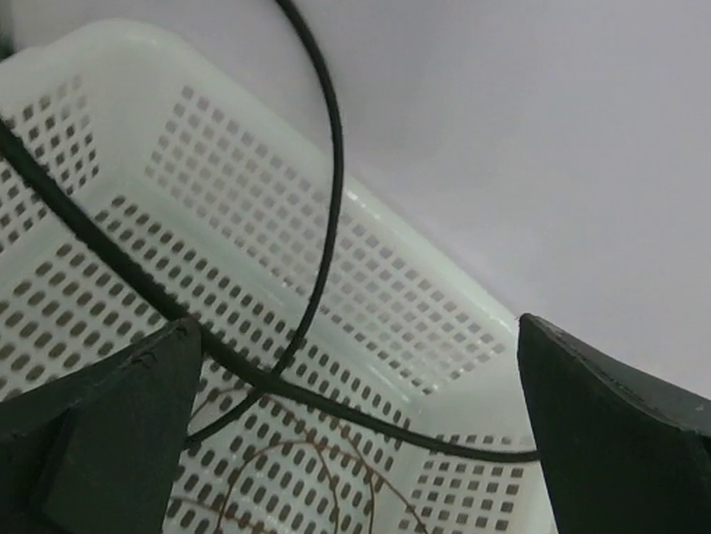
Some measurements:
Straight-line distance, point 516,385 to point 16,56?
A. 12.9 inches B. 57.9 inches C. 27.3 inches
A
Straight-line distance, point 324,502 to point 106,87?
A. 16.2 inches B. 10.8 inches
B
Straight-line distance, point 464,255 to point 415,52?
A. 12.9 inches B. 3.3 inches C. 5.2 inches D. 8.2 inches
C
Does the gap between the lens and point 324,502 exceed 8 inches?
A. Yes B. No
A
what is distance of point 16,56 to the camera
A. 4.8 inches B. 10.0 inches C. 20.9 inches
B
Point 106,87 closer than point 464,255?
A. Yes B. No
A
So how far away from us is point 516,385 in this picture?
A. 3.0 inches B. 1.4 inches C. 6.4 inches D. 13.5 inches
D
